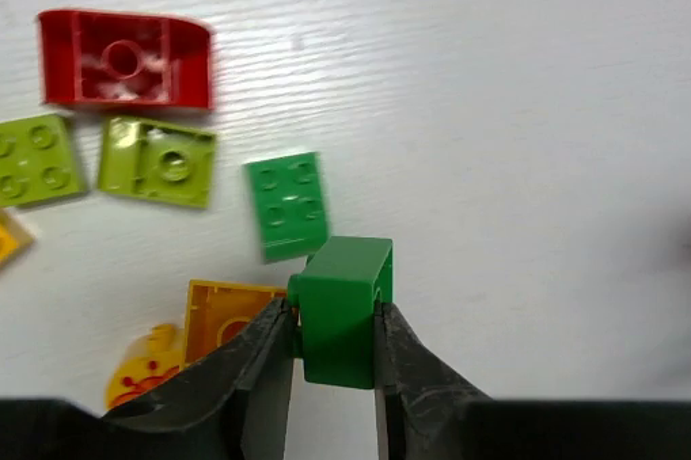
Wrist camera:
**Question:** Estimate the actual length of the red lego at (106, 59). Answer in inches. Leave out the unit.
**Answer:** 2

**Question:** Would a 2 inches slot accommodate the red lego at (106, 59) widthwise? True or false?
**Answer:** true

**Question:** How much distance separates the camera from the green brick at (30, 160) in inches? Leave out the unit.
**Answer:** 8

